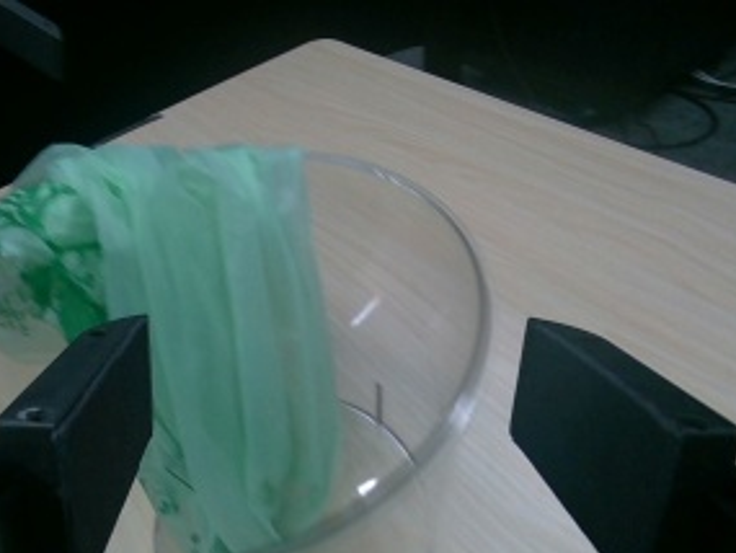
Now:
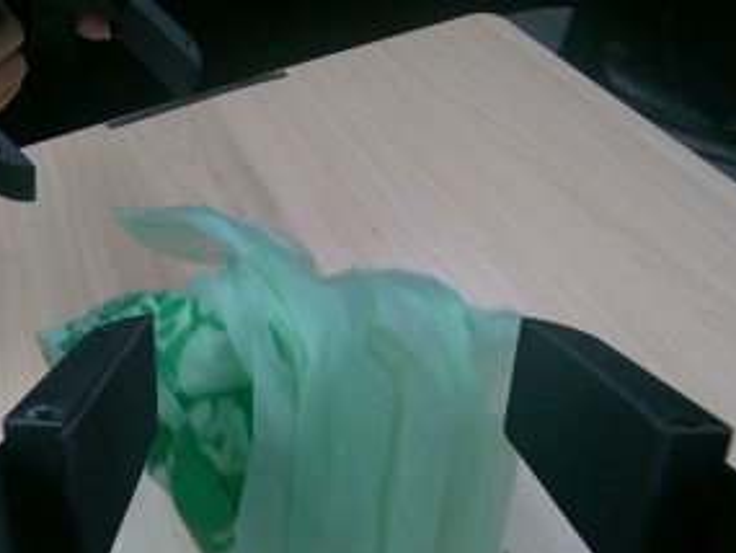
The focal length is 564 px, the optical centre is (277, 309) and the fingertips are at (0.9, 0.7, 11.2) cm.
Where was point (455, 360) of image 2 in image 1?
[245, 178]
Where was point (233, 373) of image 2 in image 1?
[88, 225]
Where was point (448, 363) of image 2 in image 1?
[239, 180]
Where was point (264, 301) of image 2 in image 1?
[96, 162]
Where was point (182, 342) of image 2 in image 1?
[44, 205]
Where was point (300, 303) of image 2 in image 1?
[122, 158]
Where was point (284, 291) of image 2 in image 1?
[110, 155]
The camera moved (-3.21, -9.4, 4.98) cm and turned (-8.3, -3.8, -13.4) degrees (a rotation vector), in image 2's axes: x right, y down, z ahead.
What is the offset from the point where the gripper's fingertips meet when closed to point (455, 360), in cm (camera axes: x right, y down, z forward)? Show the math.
Match in image 1: (245, 178)
Lens distortion: small
Corrected for the turn = (245, 178) rotated by (8.3, 3.8, 13.4) degrees = (324, 89)
Disparity in y = 89 - 360 = -271 px
Pixels from centre = 89 - 309 = -220 px
Depth = (focal length * move down - pixels from centre * move ahead) / disparity = (564 * (-9.4) - (-220) * 4.98) / (-271) = (-5301.6 - (-1095.6)) / (-271) = -4206 / (-271) = 15.5 cm
Right of the camera = (x - centre x) * depth / focal length = (455 - 277) * 15.5 / 564 = 4.9 cm
Down from the camera = (y - centre y) * depth / focal length = (360 - 309) * 15.5 / 564 = 1.4 cm
Offset = (right, down, depth) - fingertips = (4.9, 1.4, 15.5) - (0.9, 0.7, 11.2) = (4.0, 0.7, 4.3) cm
If I closed now, would that point be between the fingertips? no
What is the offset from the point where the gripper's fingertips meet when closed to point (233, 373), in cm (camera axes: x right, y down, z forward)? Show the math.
Match in image 1: (88, 225)
Lens distortion: small
Corrected for the turn = (88, 225) rotated by (8.3, 3.8, 13.4) degrees = (157, 104)
Disparity in y = 104 - 373 = -269 px
Pixels from centre = 104 - 309 = -205 px
Depth = (focal length * move down - pixels from centre * move ahead) / disparity = (564 * (-9.4) - (-205) * 4.98) / (-269) = (-5301.6 - (-1020.9)) / (-269) = -4280.7 / (-269) = 15.9 cm
Right of the camera = (x - centre x) * depth / focal length = (233 - 277) * 15.9 / 564 = -1.2 cm
Down from the camera = (y - centre y) * depth / focal length = (373 - 309) * 15.9 / 564 = 1.8 cm
Offset = (right, down, depth) - fingertips = (-1.2, 1.8, 15.9) - (0.9, 0.7, 11.2) = (-2.1, 1.1, 4.7) cm
If I closed now, would that point be between the fingertips? no
